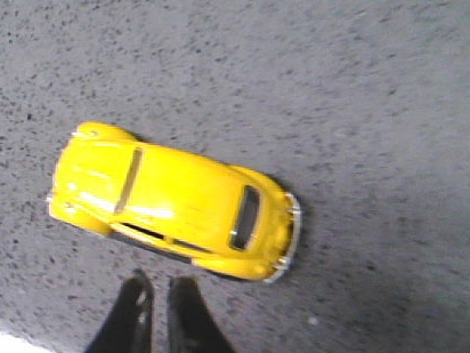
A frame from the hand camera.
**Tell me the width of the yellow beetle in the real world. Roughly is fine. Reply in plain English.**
The yellow beetle is approximately 0.04 meters in width.

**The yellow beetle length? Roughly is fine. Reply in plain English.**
Along its longest axis, the yellow beetle measures 0.11 meters.

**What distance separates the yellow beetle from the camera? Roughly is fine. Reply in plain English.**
The camera sees the yellow beetle at a depth of 0.22 meters.

